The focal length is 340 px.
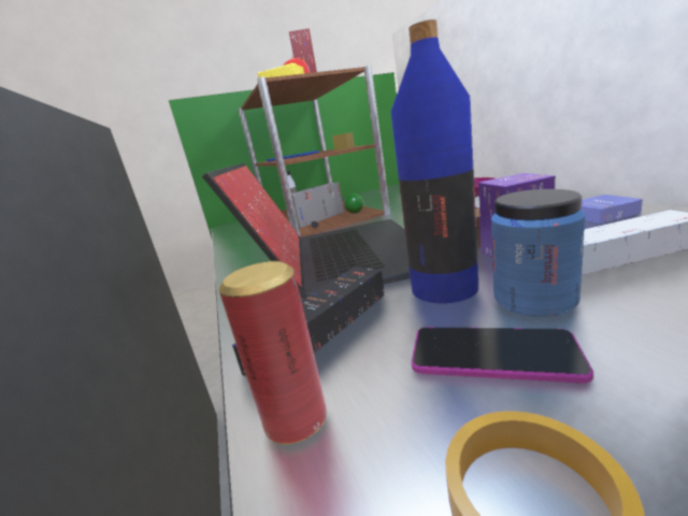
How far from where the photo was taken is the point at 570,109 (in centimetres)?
75.8

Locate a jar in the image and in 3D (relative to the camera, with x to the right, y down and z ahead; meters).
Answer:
(538, 251), at (0.191, -0.007, 0.334)

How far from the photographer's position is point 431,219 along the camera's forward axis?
39.0cm

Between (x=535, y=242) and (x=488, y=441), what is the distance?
196mm

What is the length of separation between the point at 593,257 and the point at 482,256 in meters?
0.150

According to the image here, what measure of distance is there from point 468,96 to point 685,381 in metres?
0.310

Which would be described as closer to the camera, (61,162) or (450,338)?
(450,338)

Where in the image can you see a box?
(610, 208)

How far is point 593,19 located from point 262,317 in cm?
87.1

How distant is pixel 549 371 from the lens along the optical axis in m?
0.275

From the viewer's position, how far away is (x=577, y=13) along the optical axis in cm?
69.3

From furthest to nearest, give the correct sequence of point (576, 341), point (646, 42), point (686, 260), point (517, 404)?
point (646, 42)
point (686, 260)
point (576, 341)
point (517, 404)

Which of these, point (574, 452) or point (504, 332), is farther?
point (504, 332)

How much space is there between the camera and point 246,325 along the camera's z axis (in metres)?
0.223

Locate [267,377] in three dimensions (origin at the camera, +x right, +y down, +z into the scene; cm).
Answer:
(-5.4, 8.4, 23.7)

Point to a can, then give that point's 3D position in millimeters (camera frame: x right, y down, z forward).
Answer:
[275,349], at (-46, 62, 230)

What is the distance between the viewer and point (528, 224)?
331mm

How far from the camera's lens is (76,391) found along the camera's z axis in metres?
0.456

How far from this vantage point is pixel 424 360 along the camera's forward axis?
314 mm

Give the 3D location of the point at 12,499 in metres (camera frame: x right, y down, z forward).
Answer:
(-0.299, 0.218, 0.306)
